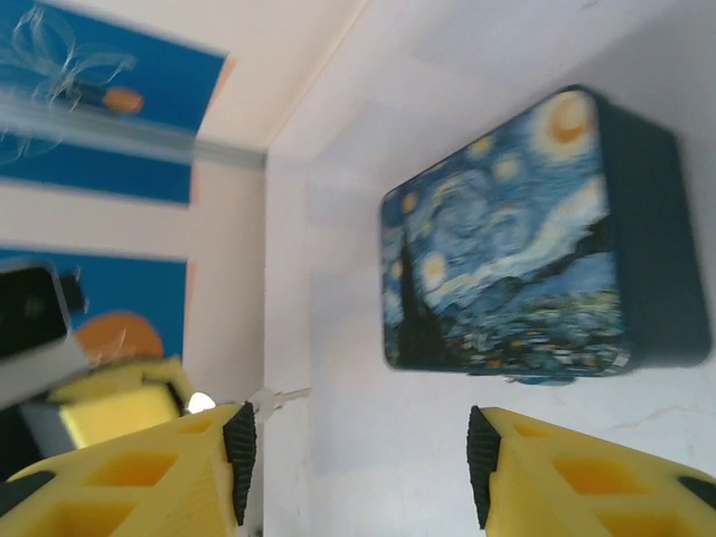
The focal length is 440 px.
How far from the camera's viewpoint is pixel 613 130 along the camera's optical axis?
18.7cm

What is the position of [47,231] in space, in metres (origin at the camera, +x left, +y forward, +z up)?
(0.517, 0.730, 0.063)

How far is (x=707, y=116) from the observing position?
0.212 m

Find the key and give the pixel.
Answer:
(280, 395)

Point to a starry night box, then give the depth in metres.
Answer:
[515, 246], 0.215 metres

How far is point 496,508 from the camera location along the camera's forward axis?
0.077m

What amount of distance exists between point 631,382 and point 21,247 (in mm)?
842

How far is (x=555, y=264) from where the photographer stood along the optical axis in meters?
0.195

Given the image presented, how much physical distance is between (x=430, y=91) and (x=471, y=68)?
2.18 inches

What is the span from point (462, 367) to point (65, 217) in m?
0.767

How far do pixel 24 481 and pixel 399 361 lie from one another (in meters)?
0.247

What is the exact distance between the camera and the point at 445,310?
257 mm

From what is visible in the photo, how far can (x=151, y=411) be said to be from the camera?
0.163 meters

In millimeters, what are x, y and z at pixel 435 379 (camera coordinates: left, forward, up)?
(-68, 373, -94)

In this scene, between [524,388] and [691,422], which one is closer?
[691,422]

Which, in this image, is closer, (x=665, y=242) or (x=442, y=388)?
(x=665, y=242)

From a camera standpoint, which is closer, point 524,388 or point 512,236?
point 512,236

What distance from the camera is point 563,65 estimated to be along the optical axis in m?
0.286

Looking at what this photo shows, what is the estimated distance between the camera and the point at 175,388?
0.169 meters
